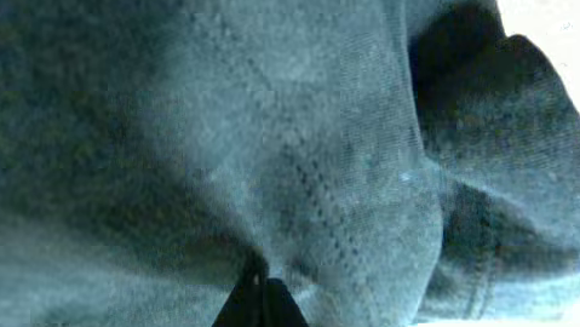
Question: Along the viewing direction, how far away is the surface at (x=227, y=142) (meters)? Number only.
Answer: 0.088

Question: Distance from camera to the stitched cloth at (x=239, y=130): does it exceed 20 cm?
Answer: No

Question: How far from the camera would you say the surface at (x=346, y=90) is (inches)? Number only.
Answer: 3.5

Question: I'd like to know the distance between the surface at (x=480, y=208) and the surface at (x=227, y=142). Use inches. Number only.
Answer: 2.8

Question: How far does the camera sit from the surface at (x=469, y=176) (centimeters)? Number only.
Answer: 10.2

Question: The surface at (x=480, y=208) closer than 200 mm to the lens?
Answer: Yes

